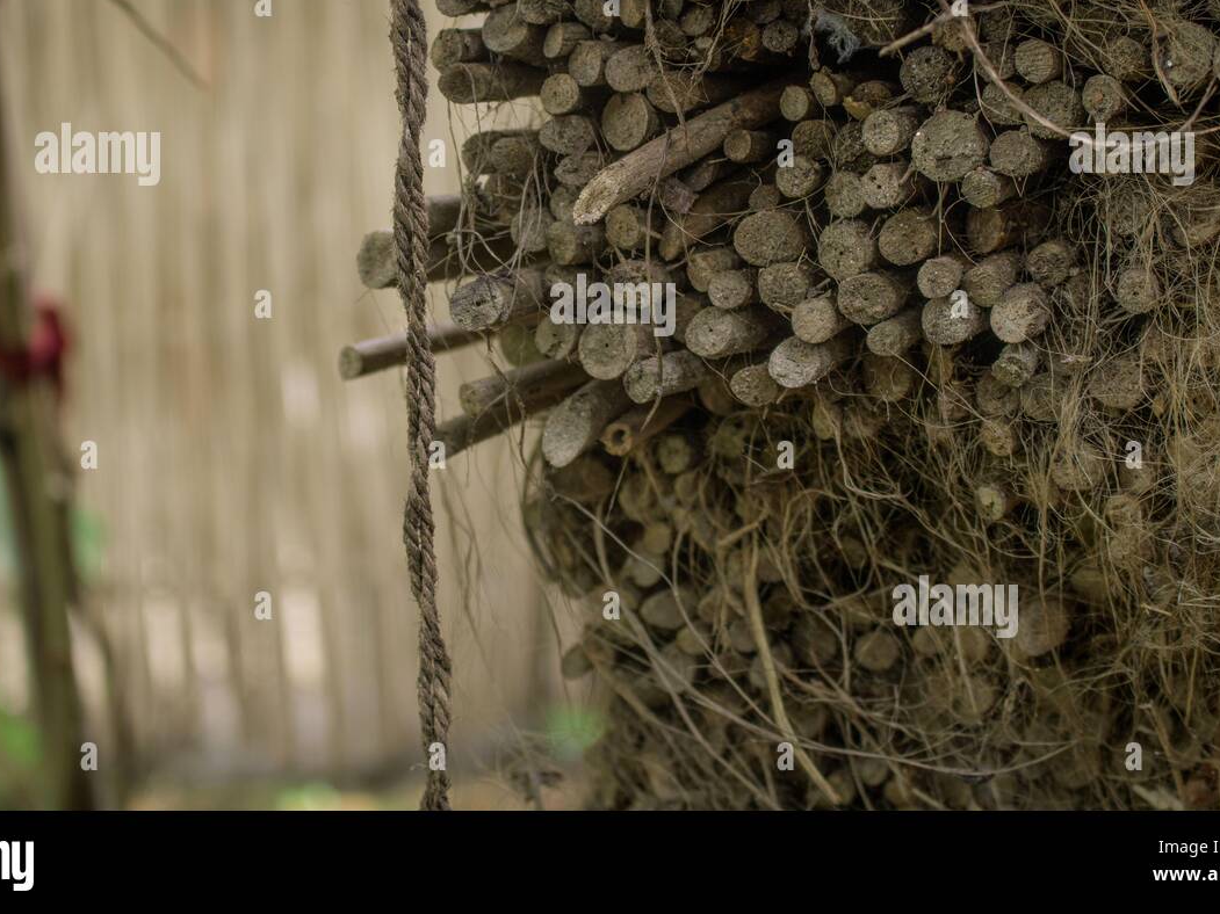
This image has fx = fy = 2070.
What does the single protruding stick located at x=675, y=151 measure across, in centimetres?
About 2 centimetres across.
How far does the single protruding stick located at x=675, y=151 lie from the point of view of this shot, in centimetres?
Roughly 113 centimetres from the viewpoint.
